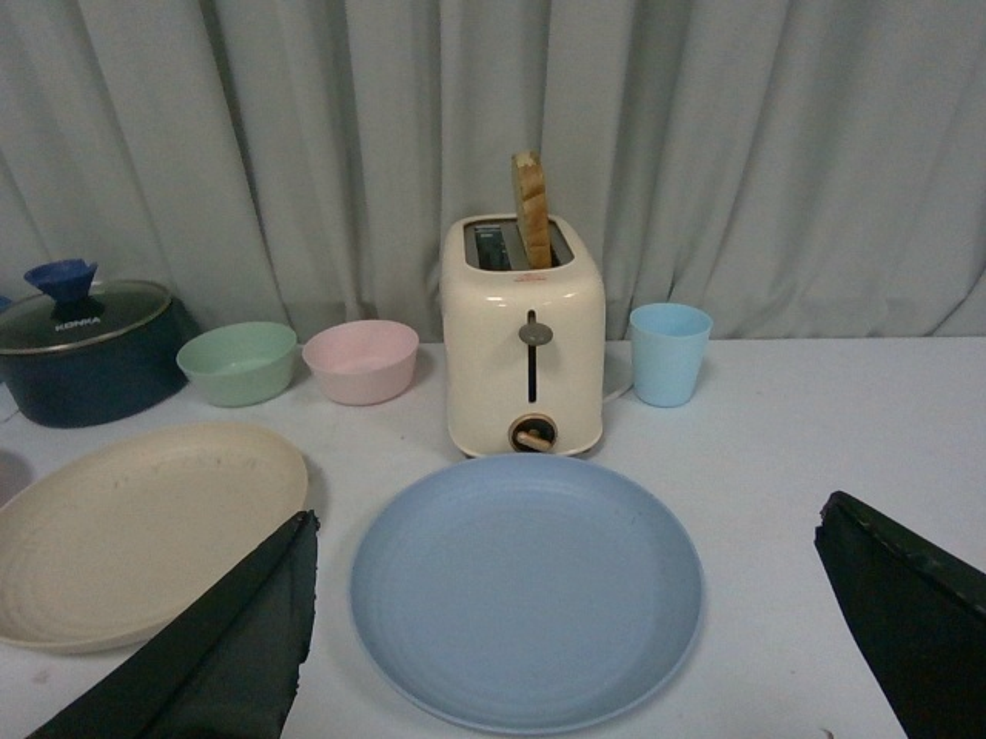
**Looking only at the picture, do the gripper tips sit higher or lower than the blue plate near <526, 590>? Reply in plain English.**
In the picture, the gripper tips appear higher than the blue plate near <526, 590>.

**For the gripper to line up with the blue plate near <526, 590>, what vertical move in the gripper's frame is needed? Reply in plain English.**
Looks like 0.257 m down.

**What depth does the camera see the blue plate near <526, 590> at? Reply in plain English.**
The depth is 0.407 m.

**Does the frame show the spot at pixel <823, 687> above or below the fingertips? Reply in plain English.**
In the frame, the spot at pixel <823, 687> is below the fingertips.

